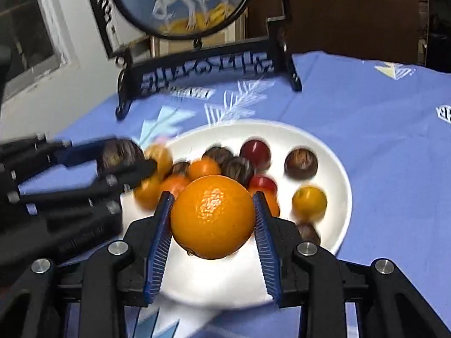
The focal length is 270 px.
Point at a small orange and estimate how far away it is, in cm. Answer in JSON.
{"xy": [213, 212], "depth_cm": 10.0}
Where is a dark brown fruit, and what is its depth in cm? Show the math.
Pixel: (301, 162)
Edge pixels: (284, 163), (318, 163)
Size in the image = 318 - 284 = 34 px
True size ≈ 4.0 cm
Distance = focal length * true size / size in the image = 270 * 4.0 / 34 = 31.8 cm
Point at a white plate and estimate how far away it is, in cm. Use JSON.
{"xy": [232, 282], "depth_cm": 21.5}
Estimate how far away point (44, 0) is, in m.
1.079
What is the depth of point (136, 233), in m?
0.089
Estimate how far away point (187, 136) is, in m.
0.375
